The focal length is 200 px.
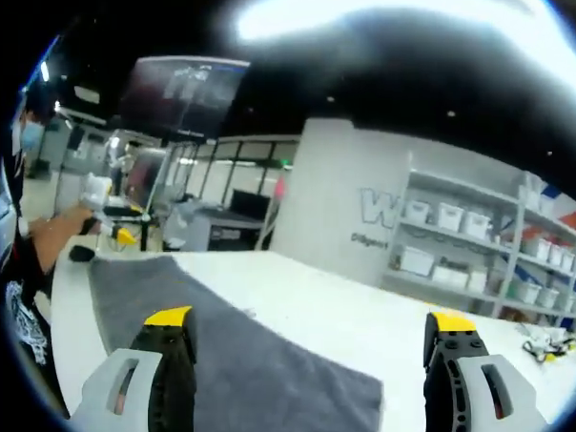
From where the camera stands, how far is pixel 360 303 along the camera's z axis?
69.1 centimetres

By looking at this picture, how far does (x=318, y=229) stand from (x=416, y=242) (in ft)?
4.61

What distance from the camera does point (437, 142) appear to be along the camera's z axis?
219.8 cm

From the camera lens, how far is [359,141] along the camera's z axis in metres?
2.78

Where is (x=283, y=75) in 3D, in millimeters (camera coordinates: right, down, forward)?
(-101, -1908, 2275)

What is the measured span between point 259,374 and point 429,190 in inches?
108.81

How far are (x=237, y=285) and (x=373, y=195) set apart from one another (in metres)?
2.45

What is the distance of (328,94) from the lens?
2.42m

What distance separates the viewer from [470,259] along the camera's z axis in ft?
5.87

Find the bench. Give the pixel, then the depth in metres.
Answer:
(369,318), 0.566 metres

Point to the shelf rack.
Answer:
(483,241)

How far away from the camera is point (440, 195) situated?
2088 millimetres

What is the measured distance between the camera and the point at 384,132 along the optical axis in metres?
2.60

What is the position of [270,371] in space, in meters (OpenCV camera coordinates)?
(-0.036, 0.259, 0.265)

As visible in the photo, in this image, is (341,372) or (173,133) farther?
(173,133)

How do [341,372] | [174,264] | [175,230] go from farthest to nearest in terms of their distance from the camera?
[175,230]
[174,264]
[341,372]

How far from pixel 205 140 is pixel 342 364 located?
743 millimetres

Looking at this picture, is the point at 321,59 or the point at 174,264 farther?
the point at 321,59

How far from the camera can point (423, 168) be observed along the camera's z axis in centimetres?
228.7
